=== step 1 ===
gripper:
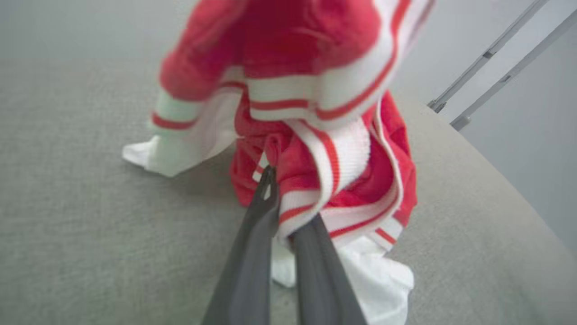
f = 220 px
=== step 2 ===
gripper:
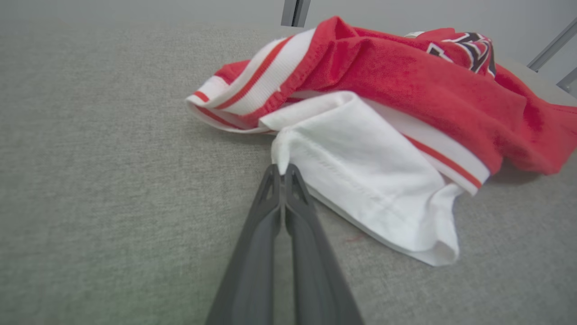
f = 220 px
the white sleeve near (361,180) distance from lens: 4.0 in
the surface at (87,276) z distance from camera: 3.1 in
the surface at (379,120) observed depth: 4.0 in
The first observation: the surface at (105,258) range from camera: 4.5 in
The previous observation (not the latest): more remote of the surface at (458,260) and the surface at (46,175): The surface at (458,260)
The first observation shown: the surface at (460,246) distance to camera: 8.9 in
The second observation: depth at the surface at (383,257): 4.1 in
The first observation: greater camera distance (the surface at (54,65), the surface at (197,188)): The surface at (54,65)
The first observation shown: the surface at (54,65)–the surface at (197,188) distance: 7.7 in
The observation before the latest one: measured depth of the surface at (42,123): 5.9 in
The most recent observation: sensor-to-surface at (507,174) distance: 6.1 in
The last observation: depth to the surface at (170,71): 6.4 in
